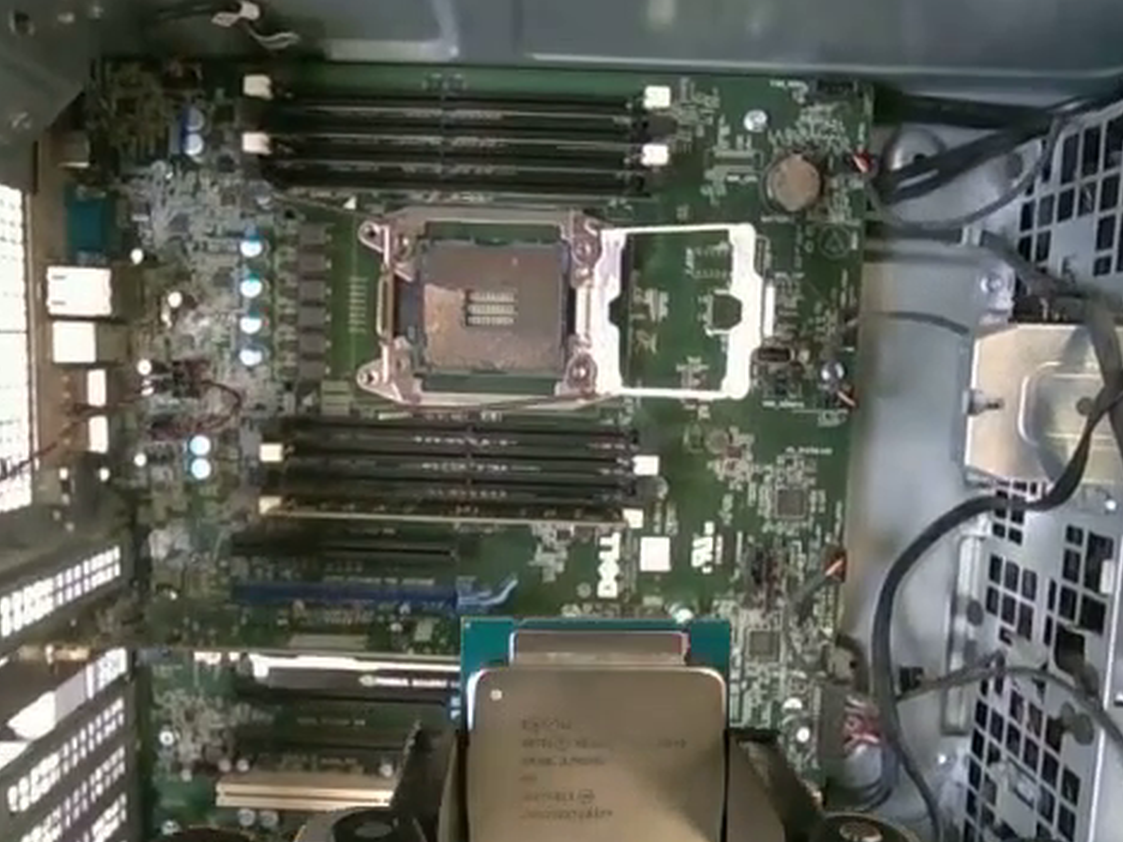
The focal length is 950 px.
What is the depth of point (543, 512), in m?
0.38
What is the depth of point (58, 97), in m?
0.31
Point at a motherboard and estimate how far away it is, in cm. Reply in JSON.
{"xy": [495, 339], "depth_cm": 36.9}
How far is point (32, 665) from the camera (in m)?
0.31
